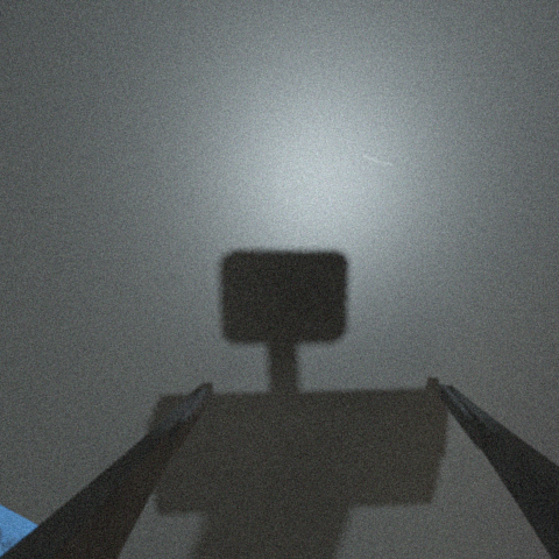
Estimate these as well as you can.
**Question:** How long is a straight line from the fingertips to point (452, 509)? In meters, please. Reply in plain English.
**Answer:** Point (452, 509) is located 0.10 meters from the end effector's fingertips.

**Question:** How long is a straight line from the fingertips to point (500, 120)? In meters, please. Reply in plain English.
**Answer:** Point (500, 120) is located 0.14 meters from the end effector's fingertips.

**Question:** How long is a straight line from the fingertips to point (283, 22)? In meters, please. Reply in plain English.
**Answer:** Point (283, 22) is located 0.16 meters from the end effector's fingertips.

